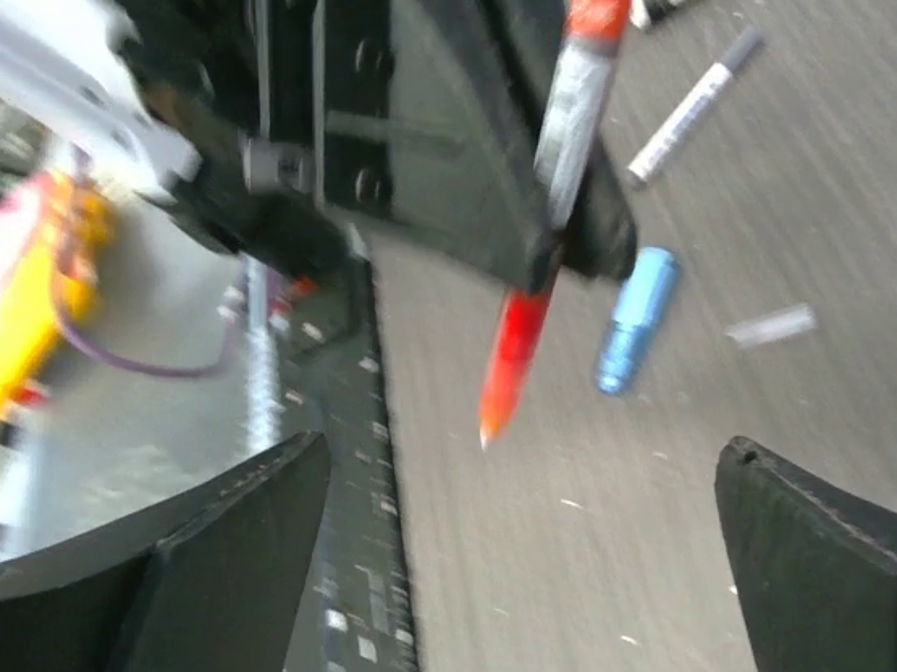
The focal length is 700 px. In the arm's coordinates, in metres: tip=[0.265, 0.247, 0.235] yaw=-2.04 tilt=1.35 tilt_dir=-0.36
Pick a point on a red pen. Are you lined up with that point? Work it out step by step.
Red pen: at (555, 168)
Where the gripper would land if lowered straight down: (734, 588)
Offset right in the picture ≈ 0.027 m, ignoring height (the point only appears left of the landing spot because of the viewpoint)
Offset up in the picture ≈ 0.037 m
Picture right, in the arm's axes = (cos(yaw), sin(yaw)) = (cos(-2.04), sin(-2.04)) = (-0.452, -0.892)
Picture up, in the arm's axes = (-sin(yaw), cos(yaw)) = (0.892, -0.452)
Move = offset right × picture right + offset up × picture up = 0.027 × (-0.452, -0.892) + 0.037 × (0.892, -0.452) = (0.021, -0.041) m
Target = tip + move = (0.265, 0.247) + (0.021, -0.041) = (0.286, 0.206) m
Distance to move = √(0.021² + (-0.041)²) = 0.046 m
Lined up (within 0.02 m)? 0.046 ≥ 0.02, so no
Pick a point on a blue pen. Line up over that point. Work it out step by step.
Blue pen: at (645, 294)
Where the gripper would land if lowered straight down: (734, 588)
Offset right in the picture ≈ -0.025 m
Offset up in the picture ≈ 0.161 m
Picture right, in the arm's axes = (cos(yaw), sin(yaw)) = (cos(-2.04), sin(-2.04)) = (-0.452, -0.892)
Picture up, in the arm's axes = (-sin(yaw), cos(yaw)) = (0.892, -0.452)
Move = offset right × picture right + offset up × picture up = -0.025 × (-0.452, -0.892) + 0.161 × (0.892, -0.452) = (0.155, -0.050) m
Target = tip + move = (0.265, 0.247) + (0.155, -0.050) = (0.420, 0.197) m
Distance to move = √(0.155² + (-0.050)²) = 0.163 m
Lined up to begin with (within 0.02 m)? 0.163 ≥ 0.02, so no
